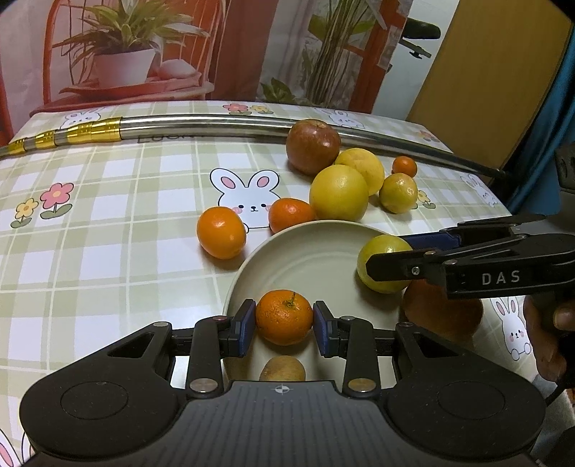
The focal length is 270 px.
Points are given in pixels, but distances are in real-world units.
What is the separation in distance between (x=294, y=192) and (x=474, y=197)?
37.1 centimetres

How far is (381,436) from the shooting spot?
0.04m

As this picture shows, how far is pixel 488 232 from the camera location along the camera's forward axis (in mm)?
163

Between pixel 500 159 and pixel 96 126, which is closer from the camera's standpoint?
pixel 96 126

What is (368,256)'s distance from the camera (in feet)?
0.61

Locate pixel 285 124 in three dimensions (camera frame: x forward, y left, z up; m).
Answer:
(0.324, -0.004, 0.153)

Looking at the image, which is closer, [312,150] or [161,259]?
[161,259]

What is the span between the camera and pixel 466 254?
125 mm

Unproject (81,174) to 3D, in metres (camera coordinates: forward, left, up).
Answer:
(0.220, 0.215, 0.072)

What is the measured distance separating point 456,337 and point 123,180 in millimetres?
318

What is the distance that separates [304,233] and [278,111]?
29.9 centimetres

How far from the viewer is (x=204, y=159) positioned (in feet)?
0.91

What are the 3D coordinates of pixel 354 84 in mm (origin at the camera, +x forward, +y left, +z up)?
(654, -209, 452)

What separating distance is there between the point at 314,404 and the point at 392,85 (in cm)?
123.8

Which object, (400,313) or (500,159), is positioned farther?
(500,159)

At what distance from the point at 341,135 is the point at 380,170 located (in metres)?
0.11

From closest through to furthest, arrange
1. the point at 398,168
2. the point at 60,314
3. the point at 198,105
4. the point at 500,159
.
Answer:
1. the point at 60,314
2. the point at 398,168
3. the point at 198,105
4. the point at 500,159

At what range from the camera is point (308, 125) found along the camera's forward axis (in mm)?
267

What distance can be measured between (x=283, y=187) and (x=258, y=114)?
0.18 metres

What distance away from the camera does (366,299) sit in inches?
7.93

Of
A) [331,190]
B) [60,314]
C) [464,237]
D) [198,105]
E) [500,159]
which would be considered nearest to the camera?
[60,314]

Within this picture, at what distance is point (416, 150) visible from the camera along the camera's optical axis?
40.2 cm

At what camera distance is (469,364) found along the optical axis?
0.192 ft
